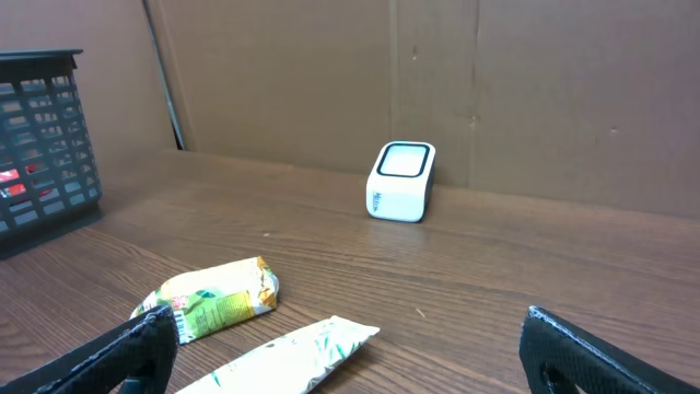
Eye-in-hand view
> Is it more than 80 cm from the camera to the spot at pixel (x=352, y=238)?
No
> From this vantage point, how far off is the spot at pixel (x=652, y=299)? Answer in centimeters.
~35.2 cm
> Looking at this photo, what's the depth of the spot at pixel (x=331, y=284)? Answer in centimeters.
~41.5 cm
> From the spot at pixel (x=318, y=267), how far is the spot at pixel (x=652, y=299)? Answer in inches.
~14.0 in
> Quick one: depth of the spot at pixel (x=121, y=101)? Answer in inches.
~38.1 in
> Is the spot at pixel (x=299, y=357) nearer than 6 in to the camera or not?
No
